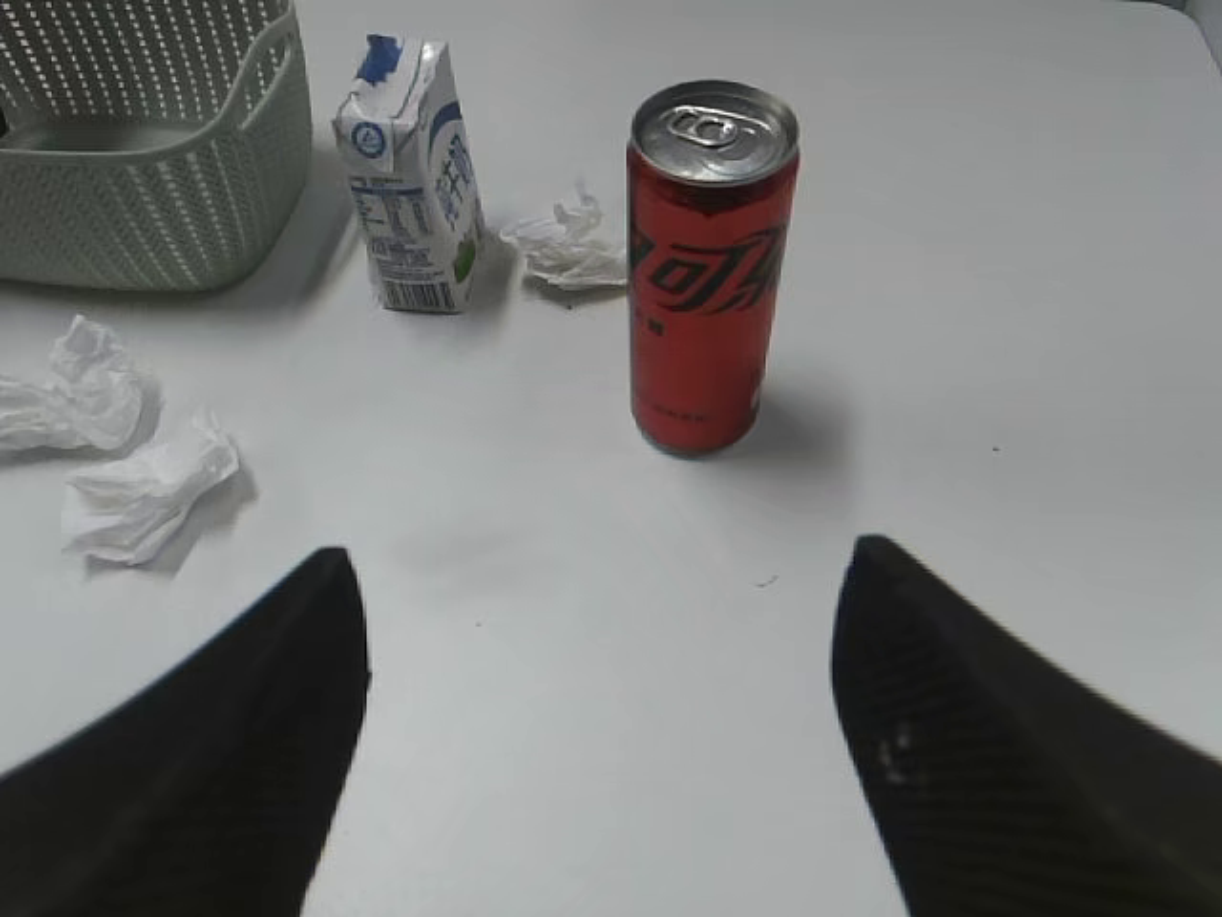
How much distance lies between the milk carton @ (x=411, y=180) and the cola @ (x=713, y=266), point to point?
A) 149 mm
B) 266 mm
A) 149 mm
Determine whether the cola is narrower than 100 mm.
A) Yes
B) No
A) Yes
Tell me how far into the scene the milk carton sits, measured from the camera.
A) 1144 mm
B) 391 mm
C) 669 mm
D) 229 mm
B) 391 mm
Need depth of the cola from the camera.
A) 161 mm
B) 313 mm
B) 313 mm
